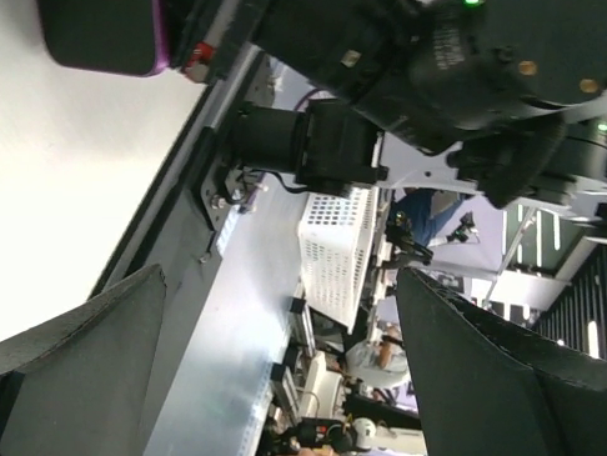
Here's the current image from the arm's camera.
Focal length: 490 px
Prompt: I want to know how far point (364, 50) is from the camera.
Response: 21 centimeters

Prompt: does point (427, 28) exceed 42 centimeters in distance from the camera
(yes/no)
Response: no

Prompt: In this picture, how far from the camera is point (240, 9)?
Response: 20 centimeters

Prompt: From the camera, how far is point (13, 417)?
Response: 7 centimeters

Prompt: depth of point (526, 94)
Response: 16 centimeters

